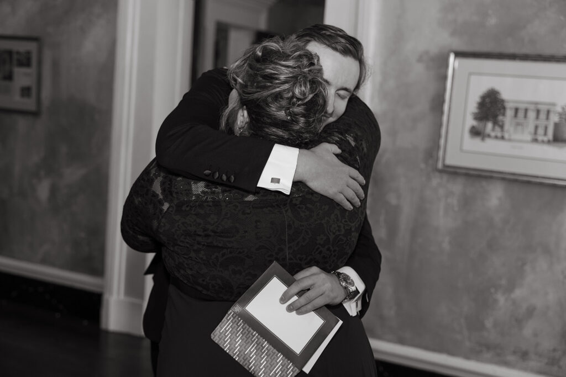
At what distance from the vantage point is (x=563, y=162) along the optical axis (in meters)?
2.94

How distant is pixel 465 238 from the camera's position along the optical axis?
3215mm

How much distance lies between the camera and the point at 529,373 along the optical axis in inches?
122

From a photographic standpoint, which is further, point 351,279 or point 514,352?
point 514,352

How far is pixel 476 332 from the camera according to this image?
3.22 meters

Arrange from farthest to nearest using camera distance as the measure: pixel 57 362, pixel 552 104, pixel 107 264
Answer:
pixel 107 264
pixel 57 362
pixel 552 104

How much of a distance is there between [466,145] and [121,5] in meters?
2.42

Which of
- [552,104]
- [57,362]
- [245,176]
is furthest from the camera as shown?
[57,362]

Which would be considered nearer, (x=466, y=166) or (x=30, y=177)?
(x=466, y=166)

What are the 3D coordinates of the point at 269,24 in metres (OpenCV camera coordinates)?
(-0.12, -1.40, 5.09)

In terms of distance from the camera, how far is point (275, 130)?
51.5 inches

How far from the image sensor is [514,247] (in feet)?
10.2

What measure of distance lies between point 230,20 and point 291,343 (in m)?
3.77

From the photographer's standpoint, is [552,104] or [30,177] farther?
[30,177]

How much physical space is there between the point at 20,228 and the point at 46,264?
375mm

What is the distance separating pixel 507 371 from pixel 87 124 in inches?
127

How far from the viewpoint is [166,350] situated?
4.63 feet

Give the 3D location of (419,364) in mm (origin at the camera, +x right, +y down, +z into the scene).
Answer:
(773, 1000, 3398)

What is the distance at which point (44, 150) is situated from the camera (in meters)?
4.61

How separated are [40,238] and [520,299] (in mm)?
3516

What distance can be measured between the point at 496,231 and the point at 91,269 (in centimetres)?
292

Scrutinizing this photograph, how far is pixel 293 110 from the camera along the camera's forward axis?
4.06 feet

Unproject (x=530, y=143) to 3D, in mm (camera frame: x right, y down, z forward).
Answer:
(1239, -227, 3002)
